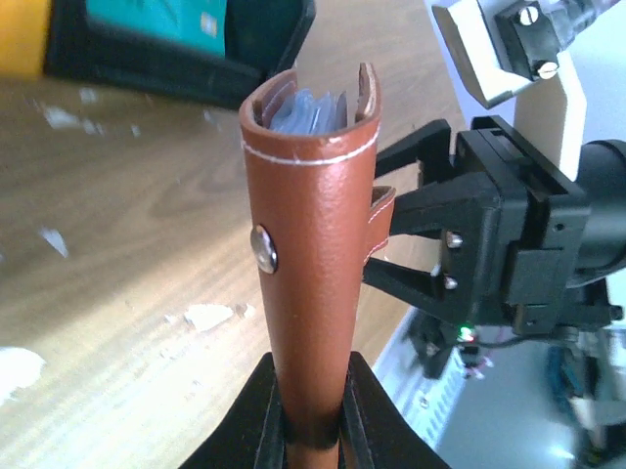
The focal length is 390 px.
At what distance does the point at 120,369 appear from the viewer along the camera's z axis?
7.29 inches

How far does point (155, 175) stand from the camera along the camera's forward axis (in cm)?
21.1

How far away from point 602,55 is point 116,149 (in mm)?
585

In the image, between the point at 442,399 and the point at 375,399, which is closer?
the point at 375,399

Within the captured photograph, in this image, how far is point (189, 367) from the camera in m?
0.210

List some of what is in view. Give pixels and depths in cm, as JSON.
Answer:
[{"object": "brown wallet", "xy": [313, 254], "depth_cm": 5.4}]

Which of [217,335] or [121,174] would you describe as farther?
[217,335]

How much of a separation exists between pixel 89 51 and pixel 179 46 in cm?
4.0

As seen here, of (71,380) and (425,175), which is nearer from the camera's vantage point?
(71,380)

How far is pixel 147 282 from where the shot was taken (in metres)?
0.200

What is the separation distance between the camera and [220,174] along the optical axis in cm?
24.2

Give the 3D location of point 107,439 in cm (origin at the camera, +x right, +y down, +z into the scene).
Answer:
(-9.5, 9.3, 17.7)

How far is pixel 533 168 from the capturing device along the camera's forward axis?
14.9 cm

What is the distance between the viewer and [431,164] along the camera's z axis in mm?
202

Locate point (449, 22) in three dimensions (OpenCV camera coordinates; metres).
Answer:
(0.048, -0.075, 0.133)

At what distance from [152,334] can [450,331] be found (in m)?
0.318

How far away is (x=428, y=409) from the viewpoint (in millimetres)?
382
